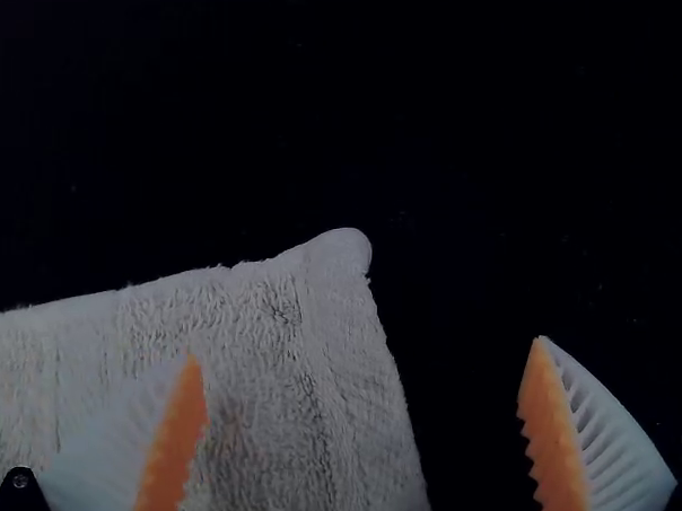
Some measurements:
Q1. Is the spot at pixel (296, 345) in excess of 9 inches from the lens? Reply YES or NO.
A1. NO

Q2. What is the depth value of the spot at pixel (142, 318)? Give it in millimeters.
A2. 137 millimeters

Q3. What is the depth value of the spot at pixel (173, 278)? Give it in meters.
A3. 0.140 meters

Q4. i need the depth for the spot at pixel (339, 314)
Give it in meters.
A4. 0.126 meters

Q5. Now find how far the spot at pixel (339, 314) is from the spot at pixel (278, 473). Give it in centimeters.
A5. 3.5 centimeters

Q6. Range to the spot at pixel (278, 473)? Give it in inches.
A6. 4.6 inches

